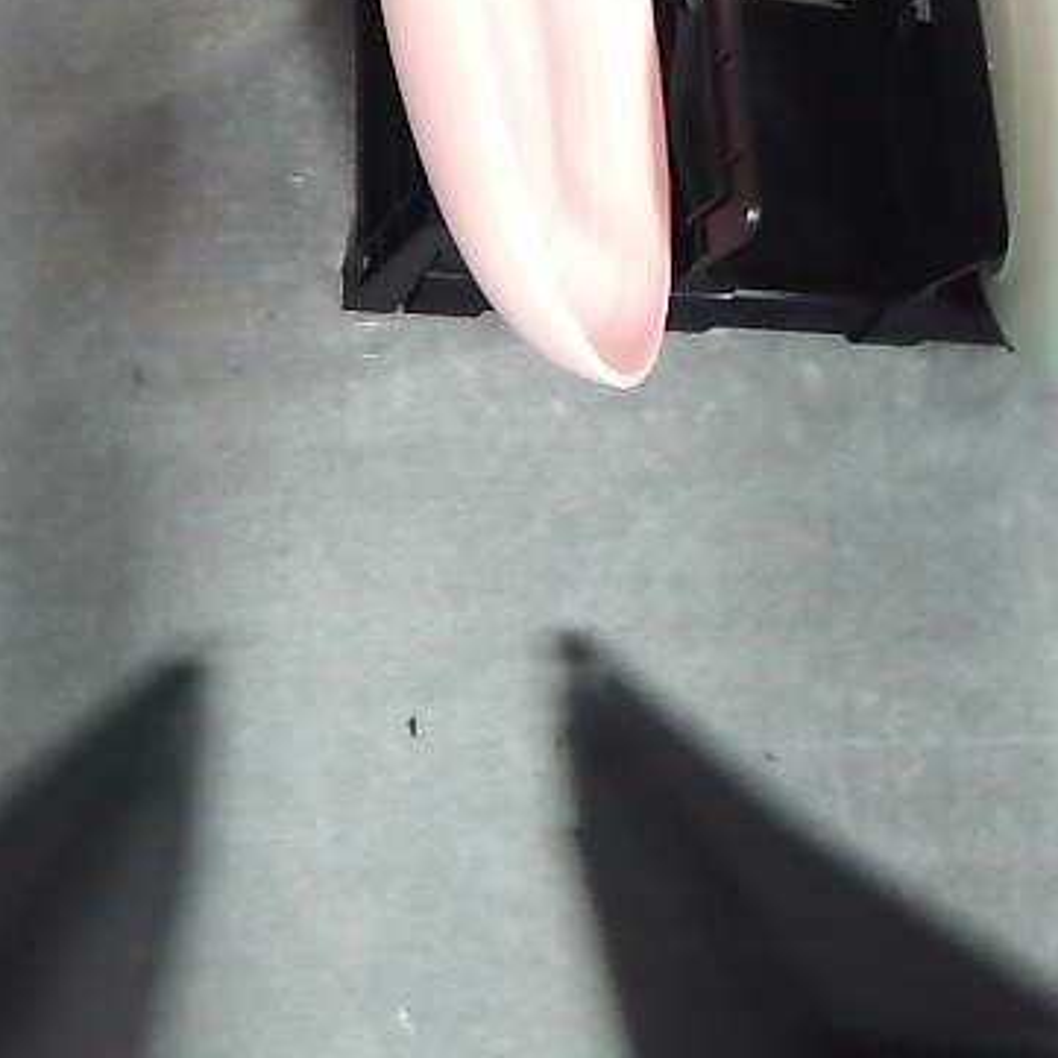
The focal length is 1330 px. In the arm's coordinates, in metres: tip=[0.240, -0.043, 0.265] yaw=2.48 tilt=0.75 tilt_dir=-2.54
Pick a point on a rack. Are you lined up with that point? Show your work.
Rack: at (804, 168)
Spot straight below the gripper: (140, 786)
Gap right in the image: about 0.205 m
Gap up in the image: about 0.197 m
Image right, in the arm's axes = (cos(yaw), sin(yaw)) = (cos(2.48), sin(2.48)) = (-0.789, 0.614)
Image up, in the arm's axes = (-sin(yaw), cos(yaw)) = (-0.614, -0.789)
Move = gap right * image right + gap up * image up = 0.205 * (-0.789, 0.614) + 0.197 * (-0.614, -0.789) = (-0.283, -0.030) m
Goal = tip + move = (0.240, -0.043) + (-0.283, -0.030) = (-0.043, -0.073) m
Distance to move = sqrt((-0.283)^2 + (-0.030)^2) = 0.285 m
Lined up (within 0.02 m)? 0.285 >= 0.02, so no
